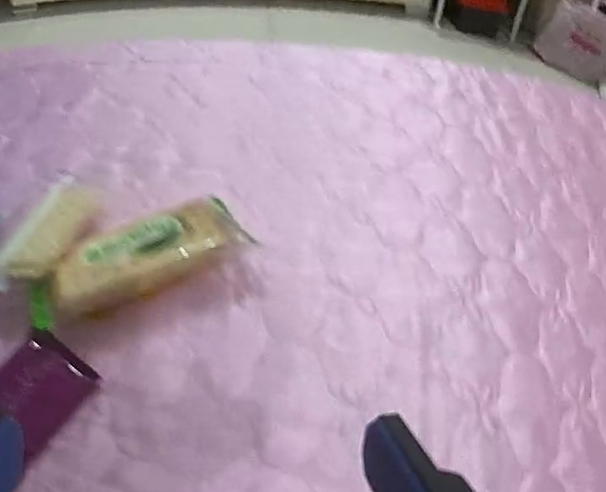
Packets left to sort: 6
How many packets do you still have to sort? I have 6 packets left to sort.
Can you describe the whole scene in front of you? I'm looking at a pink quilted cover with a few packets on the left, including a tan one with green markings, a pale one and a dark purple one. Blue and dark parts of my gripper show along the bottom edge. Beyond the cover there is a pale floor with a few partly visible items, including something red and black and a pale pink bag-like item.
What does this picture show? It shows a few wrapped packets lying on a pink quilted surface, with parts of my gripper at the bottom edge.
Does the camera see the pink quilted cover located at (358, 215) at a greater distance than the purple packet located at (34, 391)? Yes
